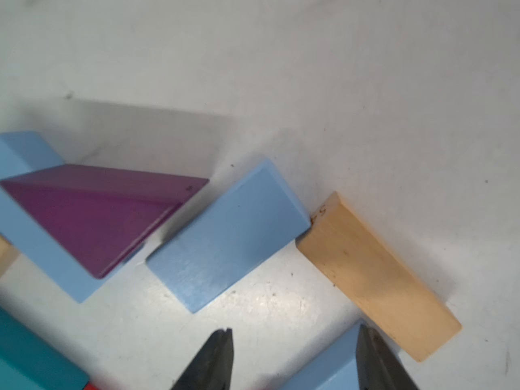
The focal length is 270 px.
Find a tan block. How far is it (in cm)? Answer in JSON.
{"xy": [373, 275], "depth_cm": 10.6}
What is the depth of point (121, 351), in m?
0.130
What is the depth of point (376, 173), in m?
0.112
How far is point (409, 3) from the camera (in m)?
0.098
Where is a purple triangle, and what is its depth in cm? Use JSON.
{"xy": [97, 216], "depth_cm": 8.4}
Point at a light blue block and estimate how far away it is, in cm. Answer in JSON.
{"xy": [1, 165], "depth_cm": 9.4}
